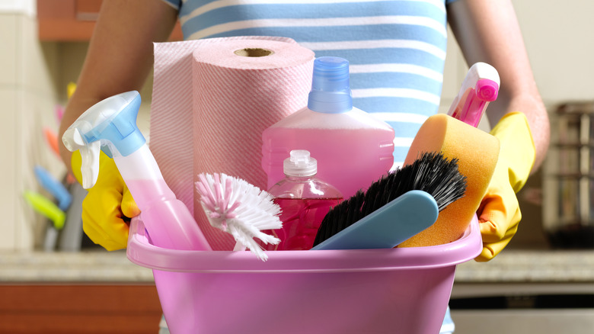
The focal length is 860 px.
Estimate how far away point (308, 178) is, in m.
0.842
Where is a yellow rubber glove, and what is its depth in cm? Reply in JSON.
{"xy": [506, 184], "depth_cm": 98.8}
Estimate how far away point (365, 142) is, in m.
0.878
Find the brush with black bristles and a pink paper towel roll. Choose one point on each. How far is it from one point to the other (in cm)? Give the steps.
Brush with black bristles: pixel (393, 206), depth ≈ 76.0 cm
Pink paper towel roll: pixel (222, 110), depth ≈ 90.3 cm
Difference in the image plane ≈ 18.9 cm
Depth difference = 90.3 - 76.0 = 14.3 cm
Total distance = √(difference in the image plane² + depth difference²) = √(18.9² + 14.3²) = 23.7 cm
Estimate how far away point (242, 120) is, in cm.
90.3
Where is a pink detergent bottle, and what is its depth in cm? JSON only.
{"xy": [332, 133], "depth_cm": 87.5}
